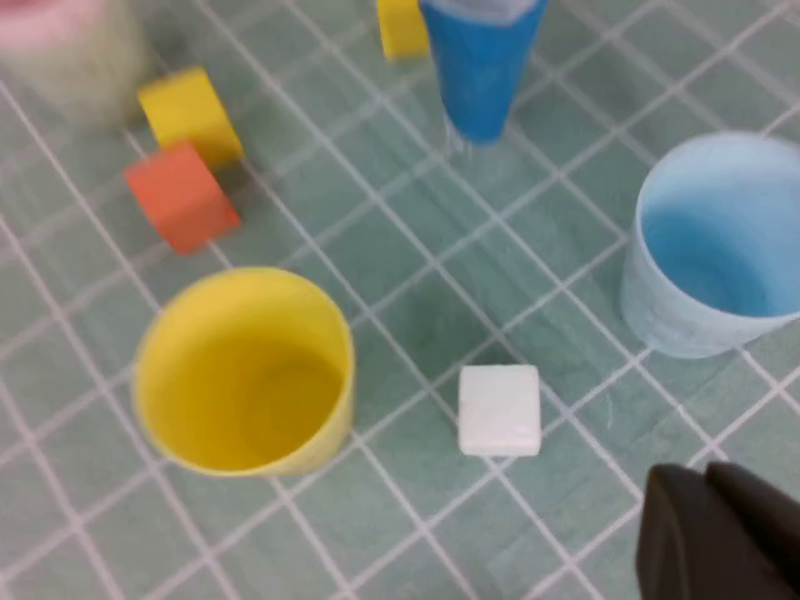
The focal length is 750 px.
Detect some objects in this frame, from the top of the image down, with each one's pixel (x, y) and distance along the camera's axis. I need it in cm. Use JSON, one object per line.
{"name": "yellow cube", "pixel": [404, 34], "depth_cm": 41.4}
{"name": "blue cup", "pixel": [479, 64], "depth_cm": 30.5}
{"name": "yellow cube", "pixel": [181, 106], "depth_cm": 37.7}
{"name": "orange cube", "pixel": [174, 188], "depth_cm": 36.0}
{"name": "light blue cup", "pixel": [713, 259], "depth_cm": 35.6}
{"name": "yellow cup", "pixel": [245, 371], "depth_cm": 34.3}
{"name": "white cube", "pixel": [499, 405], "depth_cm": 31.9}

